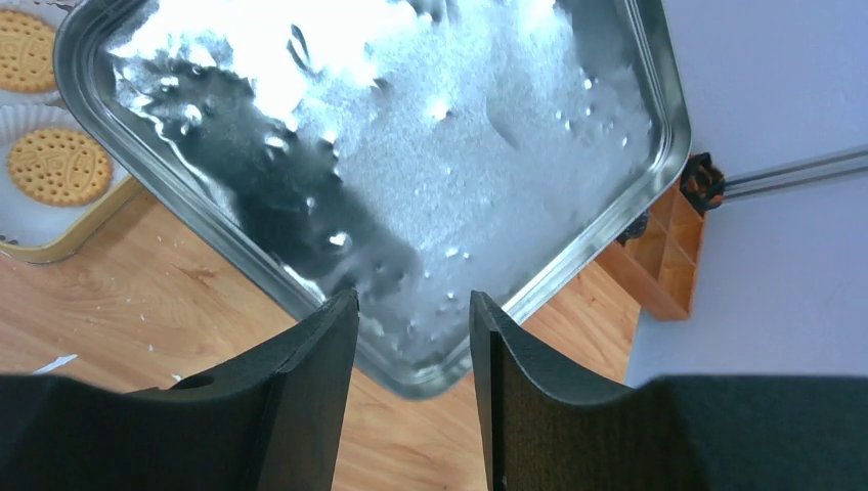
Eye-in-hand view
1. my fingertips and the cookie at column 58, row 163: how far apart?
Roughly 25.8 cm.
